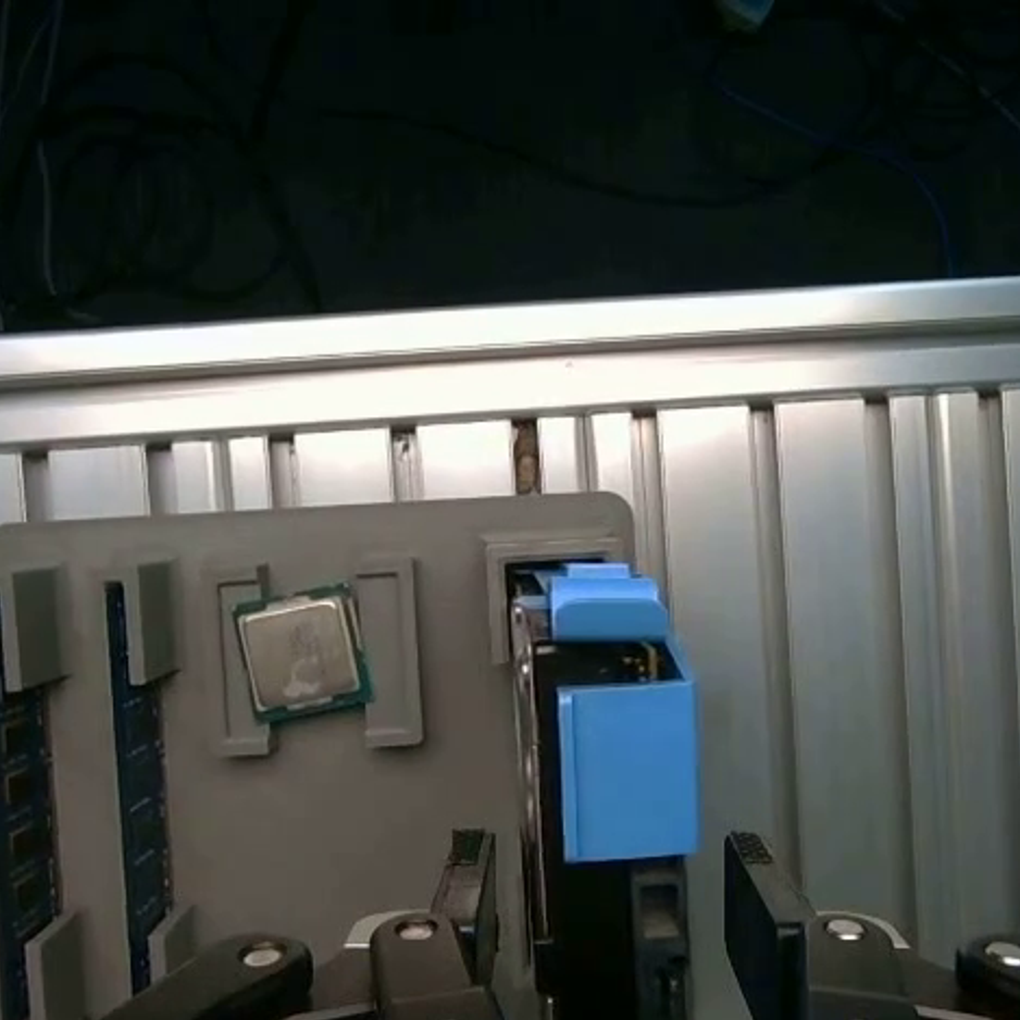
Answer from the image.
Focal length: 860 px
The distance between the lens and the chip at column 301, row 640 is 26.2 cm.
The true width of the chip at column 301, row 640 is 3.5 cm.
